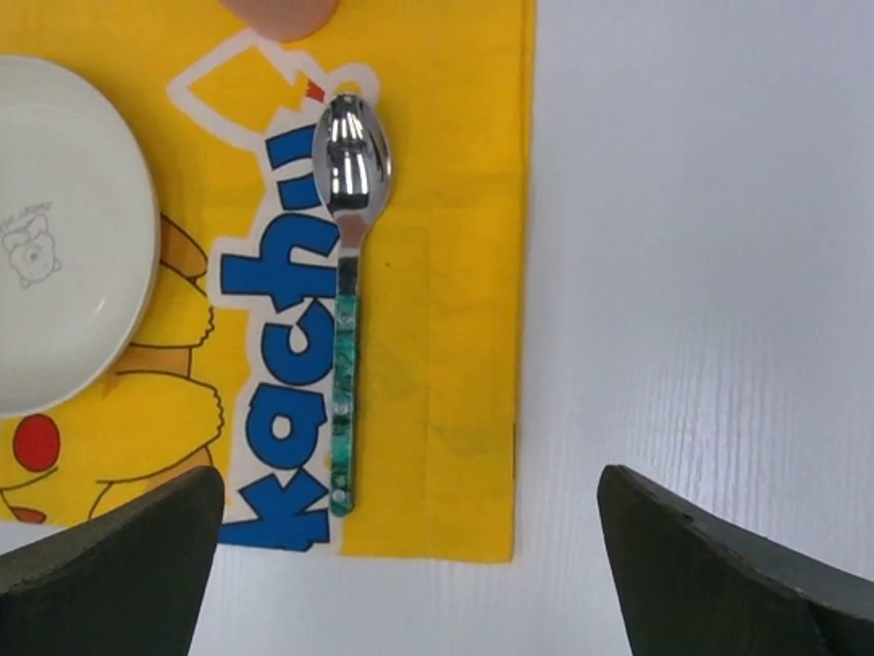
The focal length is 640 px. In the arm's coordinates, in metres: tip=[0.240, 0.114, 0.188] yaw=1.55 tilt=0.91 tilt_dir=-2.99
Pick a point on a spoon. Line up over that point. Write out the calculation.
Spoon: at (351, 146)
Spot straight below the gripper: (486, 439)
Offset right in the image ≈ -0.063 m
Offset up in the image ≈ 0.143 m
Image right, in the arm's axes = (cos(yaw), sin(yaw)) = (cos(1.55), sin(1.55)) = (0.021, 1.000)
Image up, in the arm's axes = (-sin(yaw), cos(yaw)) = (-1.000, 0.021)
Move = offset right × image right + offset up × image up = -0.063 × (0.021, 1.000) + 0.143 × (-1.000, 0.021) = (-0.144, -0.060) m
Goal = tip + move = (0.240, 0.114) + (-0.144, -0.060) = (0.096, 0.054) m
Length of the move = √((-0.144)² + (-0.060)²) = 0.156 m
Lined up before moving (within 0.02 m)? 0.156 ≥ 0.02, so no
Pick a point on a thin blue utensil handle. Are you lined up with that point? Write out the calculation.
Thin blue utensil handle: at (344, 378)
Spot straight below the gripper: (486, 439)
Offset right in the image ≈ -0.073 m
Offset up in the image ≈ 0.030 m
Image right, in the arm's axes = (cos(yaw), sin(yaw)) = (cos(1.55), sin(1.55)) = (0.021, 1.000)
Image up, in the arm's axes = (-sin(yaw), cos(yaw)) = (-1.000, 0.021)
Move = offset right × image right + offset up × image up = -0.073 × (0.021, 1.000) + 0.030 × (-1.000, 0.021) = (-0.032, -0.072) m
Goal = tip + move = (0.240, 0.114) + (-0.032, -0.072) = (0.208, 0.042) m
Length of the move = √((-0.032)² + (-0.072)²) = 0.079 m
Lined up (within 0.02 m)? 0.079 ≥ 0.02, so no
